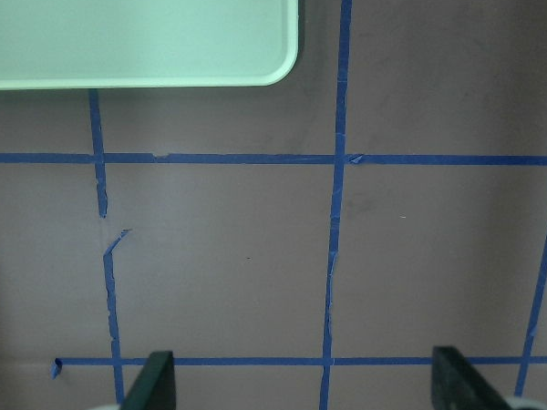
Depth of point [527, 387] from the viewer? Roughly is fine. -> 51 centimeters
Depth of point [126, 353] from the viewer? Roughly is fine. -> 48 centimeters
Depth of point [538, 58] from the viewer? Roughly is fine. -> 41 centimeters
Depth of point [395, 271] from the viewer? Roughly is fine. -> 47 centimeters
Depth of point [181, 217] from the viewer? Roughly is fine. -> 44 centimeters
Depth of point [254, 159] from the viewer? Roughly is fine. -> 43 centimeters
